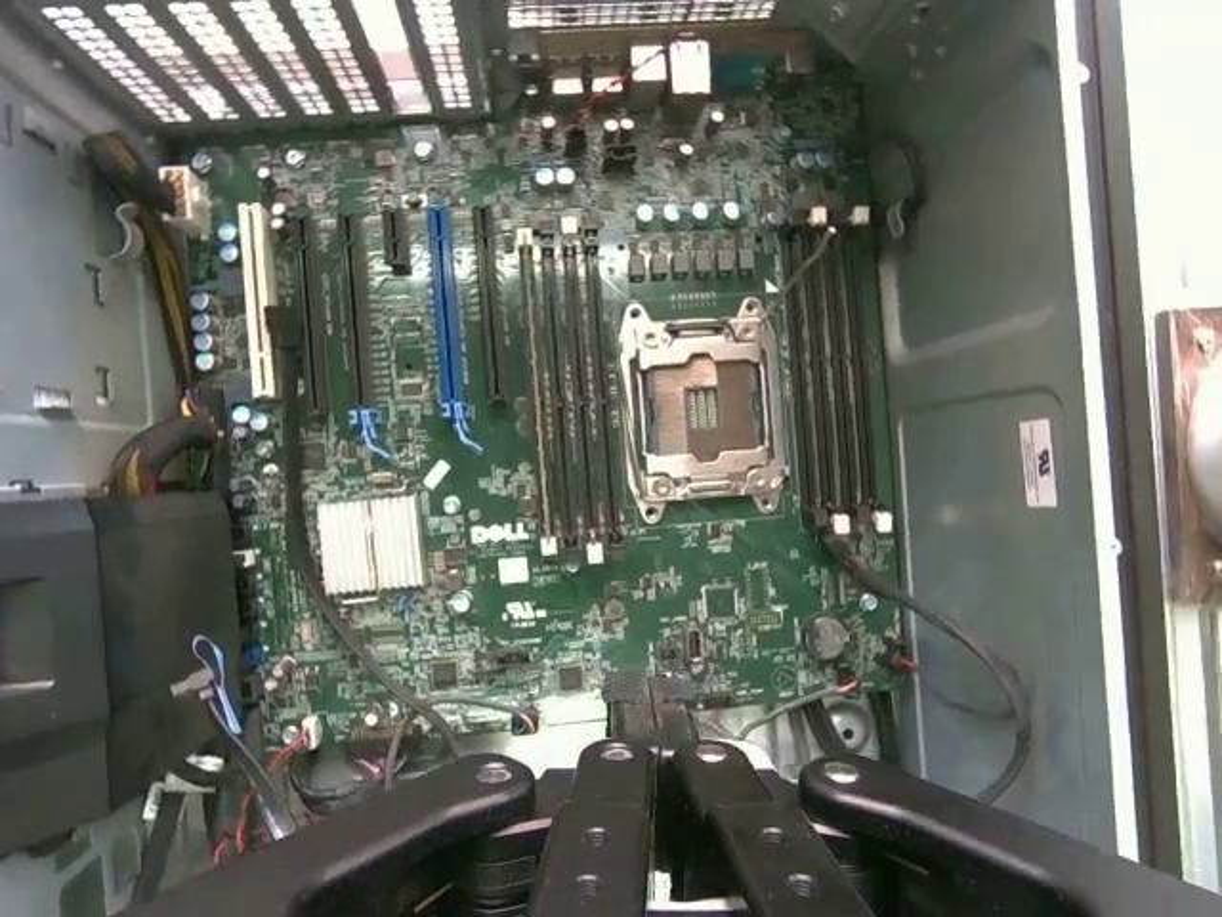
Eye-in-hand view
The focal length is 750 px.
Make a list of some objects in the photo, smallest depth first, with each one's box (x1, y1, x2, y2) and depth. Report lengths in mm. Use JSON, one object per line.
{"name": "black cable", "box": [208, 703, 298, 841], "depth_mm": 244}
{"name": "black cable", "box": [825, 539, 1033, 804], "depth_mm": 272}
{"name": "black cable", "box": [82, 130, 195, 390], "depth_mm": 273}
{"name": "black cable", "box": [105, 415, 218, 497], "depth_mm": 276}
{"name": "black cable", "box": [172, 760, 221, 789], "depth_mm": 281}
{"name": "black cable", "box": [132, 791, 187, 902], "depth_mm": 284}
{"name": "black cable", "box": [200, 783, 223, 848], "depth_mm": 308}
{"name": "black cable", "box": [265, 308, 460, 757], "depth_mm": 325}
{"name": "black cable", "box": [867, 132, 928, 239], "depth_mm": 340}
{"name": "black cable", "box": [288, 768, 378, 816], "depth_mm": 343}
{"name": "green computer motherboard", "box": [193, 76, 897, 736], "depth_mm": 354}
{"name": "silver CPU socket", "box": [619, 296, 789, 523], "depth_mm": 357}
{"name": "black cable", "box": [802, 701, 850, 757], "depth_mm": 375}
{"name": "black cable", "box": [867, 692, 901, 766], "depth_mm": 381}

